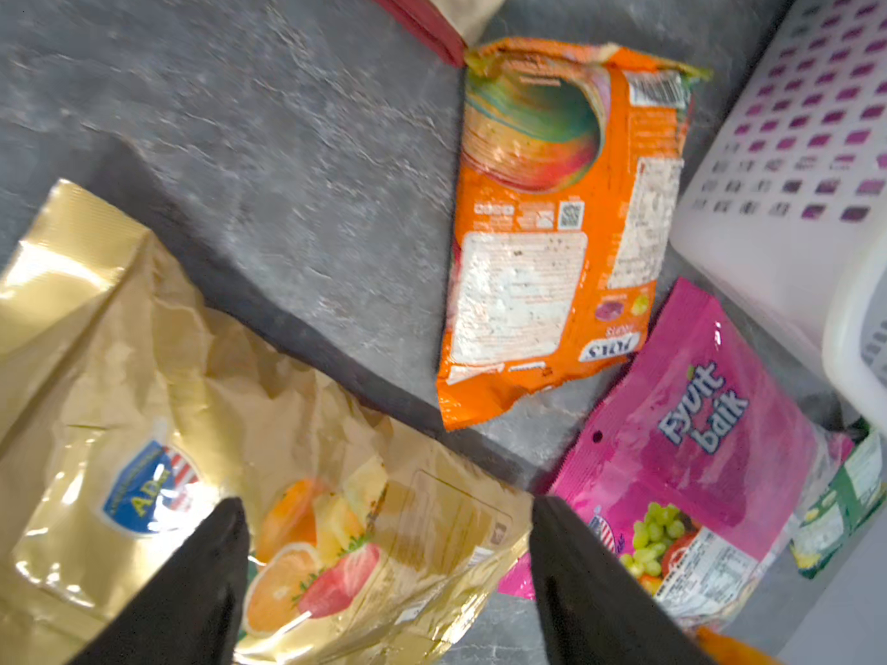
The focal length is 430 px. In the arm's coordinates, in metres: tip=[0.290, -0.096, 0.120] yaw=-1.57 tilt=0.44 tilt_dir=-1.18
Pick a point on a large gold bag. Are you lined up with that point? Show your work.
Large gold bag: pixel (95, 428)
Going straight down, the gripper lands at: (284, 327)
Gap right in the image ~ -0.067 m
Gap up in the image ~ -0.008 m
Image right, in the arm's axes = (cos(yaw), sin(yaw)) = (cos(-1.57), sin(-1.57)) = (0.001, -1.000)
Image up, in the arm's axes = (-sin(yaw), cos(yaw)) = (1.000, 0.001)
Move = gap right * image right + gap up * image up = -0.067 * (0.001, -1.000) + (-0.008) * (1.000, 0.001) = (-0.008, 0.067) m
Goal = tip + move = (0.290, -0.096) + (-0.008, 0.067) = (0.282, -0.029) m
Length of the move = sqrt((-0.008)**2 + 0.067**2) = 0.067 m
Lined up (within 0.02 m)? 0.067 >= 0.02, so no
